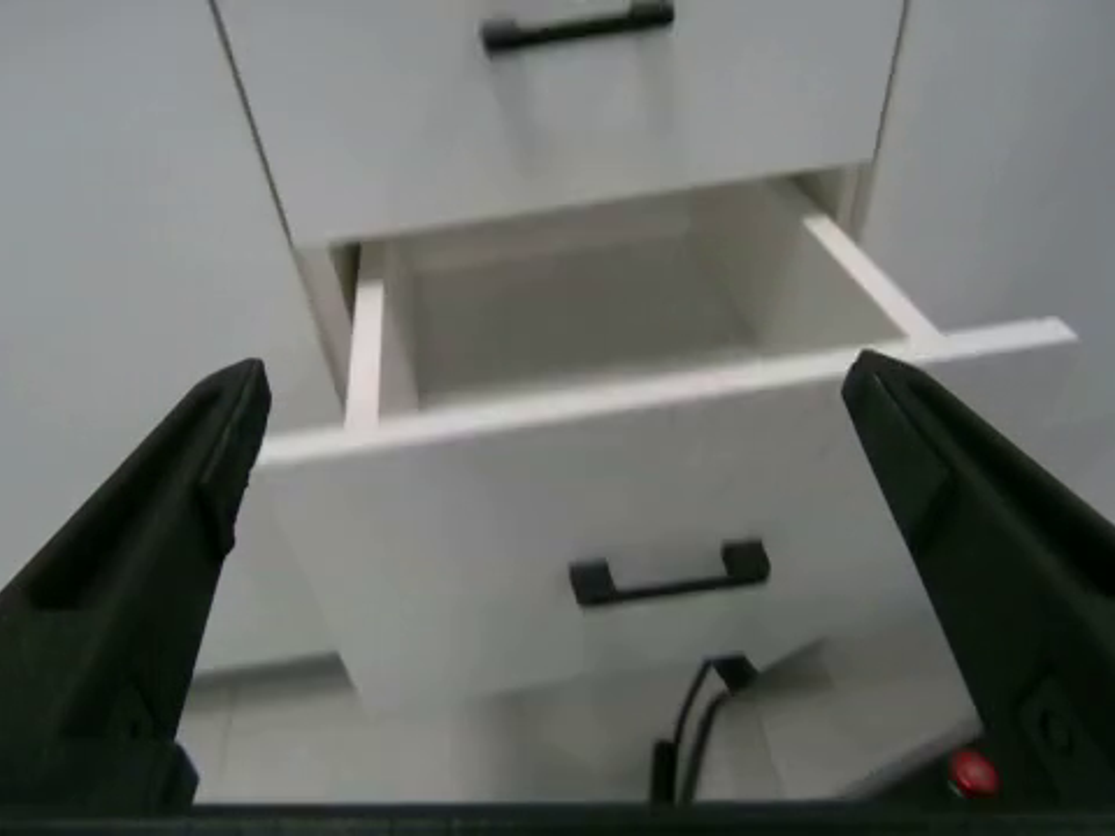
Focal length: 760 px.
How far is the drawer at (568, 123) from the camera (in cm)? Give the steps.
True size ≈ 37.4 cm
Opposite edges: (256, 123), (879, 123)
Size in the image = 879 − 256 = 623 px
Depth = focal length × true size / size in the image = 760 × 37.4 / 623 = 45.6 cm
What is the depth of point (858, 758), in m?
0.521
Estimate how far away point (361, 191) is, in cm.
45.4
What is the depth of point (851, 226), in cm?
51.8
